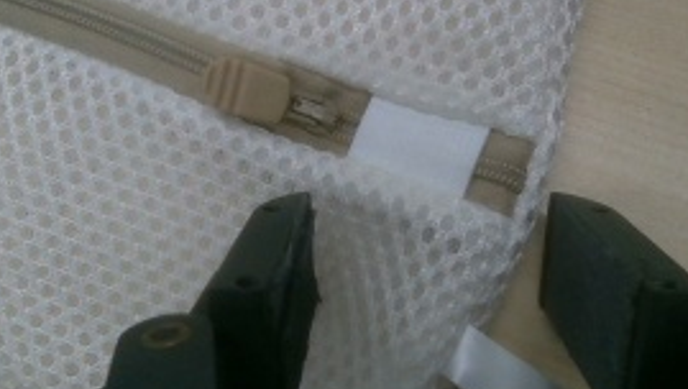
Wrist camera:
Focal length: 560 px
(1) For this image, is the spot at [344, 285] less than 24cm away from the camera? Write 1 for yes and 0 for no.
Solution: 1
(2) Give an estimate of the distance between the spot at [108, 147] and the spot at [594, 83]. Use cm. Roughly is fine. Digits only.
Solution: 10
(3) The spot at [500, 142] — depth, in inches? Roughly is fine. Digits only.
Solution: 4
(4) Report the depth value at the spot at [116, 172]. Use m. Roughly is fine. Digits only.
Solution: 0.11
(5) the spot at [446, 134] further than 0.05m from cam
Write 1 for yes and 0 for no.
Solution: 1
